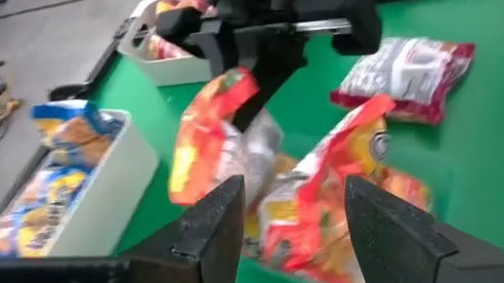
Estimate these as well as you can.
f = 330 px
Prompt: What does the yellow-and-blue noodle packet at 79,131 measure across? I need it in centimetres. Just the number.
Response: 9

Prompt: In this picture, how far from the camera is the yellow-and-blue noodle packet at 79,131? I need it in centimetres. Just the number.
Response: 36

